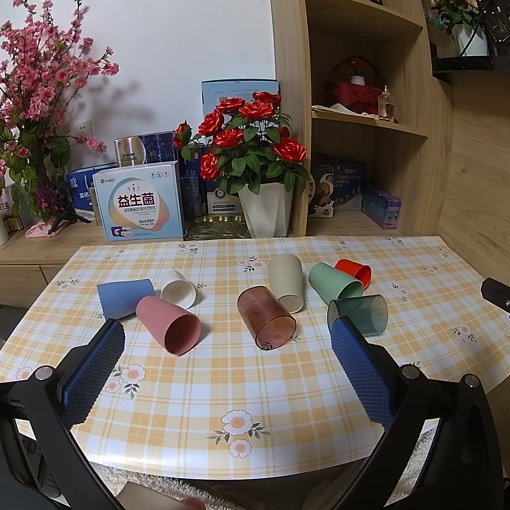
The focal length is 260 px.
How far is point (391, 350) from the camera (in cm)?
34.8
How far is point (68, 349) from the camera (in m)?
0.377
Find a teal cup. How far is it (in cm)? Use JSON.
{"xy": [328, 281], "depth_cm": 45.2}
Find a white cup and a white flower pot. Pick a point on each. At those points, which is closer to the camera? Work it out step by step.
White cup: at (178, 291), depth ≈ 47.4 cm
White flower pot: at (268, 210), depth ≈ 71.1 cm
Comparison: 47.4 < 71.1
Closer to the camera: white cup
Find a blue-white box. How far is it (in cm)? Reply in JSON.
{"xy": [138, 198], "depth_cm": 76.9}
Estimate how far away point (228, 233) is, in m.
0.838
